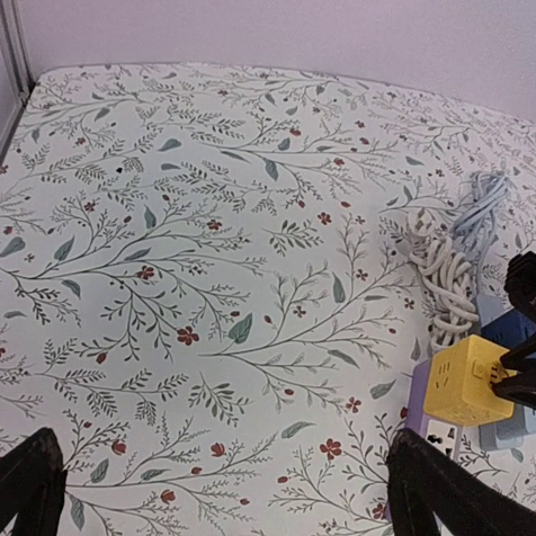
(1) fingers to the yellow plug cube how far
A. 23.8 centimetres
B. 35.7 centimetres
Solution: A
